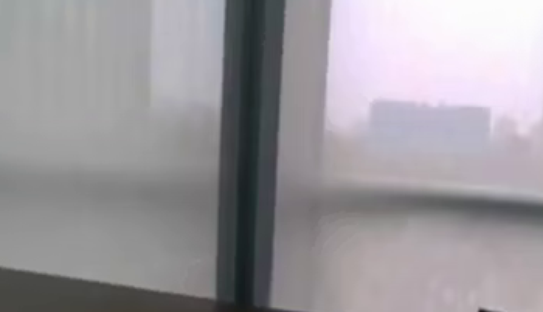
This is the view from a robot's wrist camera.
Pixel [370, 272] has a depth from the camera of 82.9 centimeters.
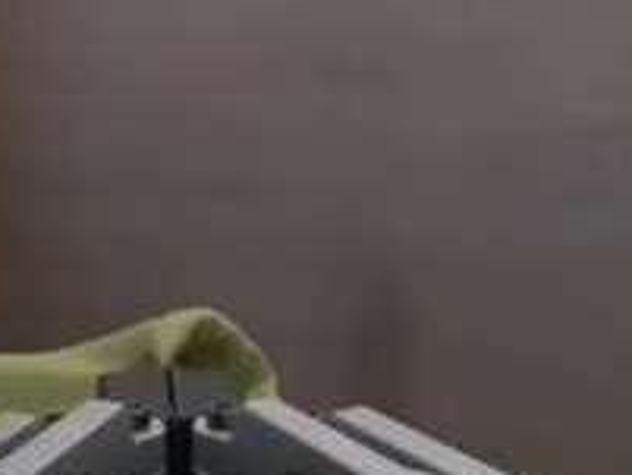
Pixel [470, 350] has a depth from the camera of 27.7 centimeters.
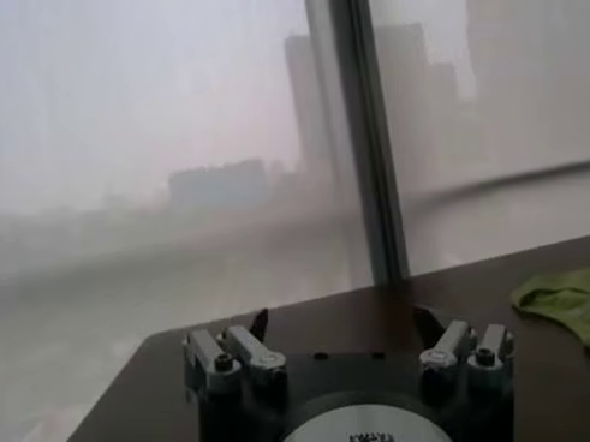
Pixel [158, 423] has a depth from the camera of 45.8 centimeters.
